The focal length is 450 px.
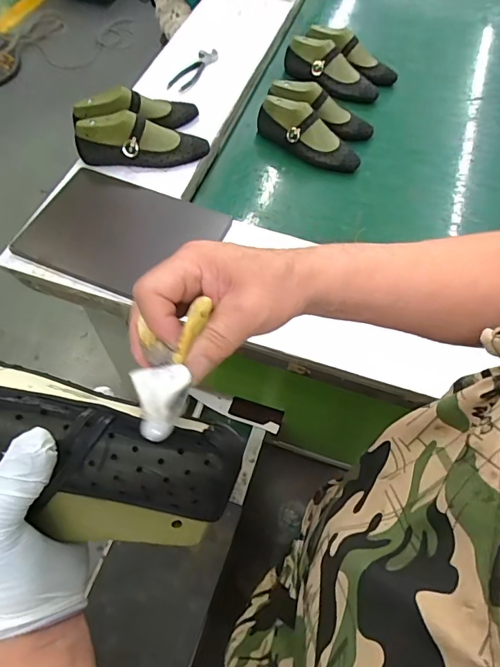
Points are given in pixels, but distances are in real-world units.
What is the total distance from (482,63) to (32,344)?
5.342ft

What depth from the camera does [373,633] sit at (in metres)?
0.201

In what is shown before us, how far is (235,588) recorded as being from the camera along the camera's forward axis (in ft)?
4.146

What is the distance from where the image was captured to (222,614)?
3.955 feet

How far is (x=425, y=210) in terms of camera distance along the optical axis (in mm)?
959

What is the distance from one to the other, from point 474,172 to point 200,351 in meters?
0.984

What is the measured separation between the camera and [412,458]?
0.307 metres

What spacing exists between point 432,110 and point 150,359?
1119mm

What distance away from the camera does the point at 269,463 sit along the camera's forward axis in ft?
4.430

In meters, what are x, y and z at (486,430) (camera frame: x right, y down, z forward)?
(0.123, 0.051, 0.233)

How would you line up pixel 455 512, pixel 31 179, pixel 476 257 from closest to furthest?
pixel 455 512, pixel 476 257, pixel 31 179

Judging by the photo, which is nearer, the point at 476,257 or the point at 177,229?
the point at 476,257

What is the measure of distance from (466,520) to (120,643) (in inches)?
37.63

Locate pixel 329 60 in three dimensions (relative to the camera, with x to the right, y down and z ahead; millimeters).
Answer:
(197, -680, 1115)

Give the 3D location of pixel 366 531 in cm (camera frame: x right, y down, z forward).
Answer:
(7.2, 12.3, 27.7)

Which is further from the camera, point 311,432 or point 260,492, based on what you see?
point 260,492

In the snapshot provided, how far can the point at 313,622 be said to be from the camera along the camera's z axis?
260mm

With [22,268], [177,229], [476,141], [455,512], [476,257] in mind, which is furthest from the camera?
[476,141]

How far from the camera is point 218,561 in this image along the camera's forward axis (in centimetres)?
100.0

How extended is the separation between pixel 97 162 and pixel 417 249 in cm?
78.5

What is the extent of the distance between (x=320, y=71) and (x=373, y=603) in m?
1.222

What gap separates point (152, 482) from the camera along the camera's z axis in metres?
0.283
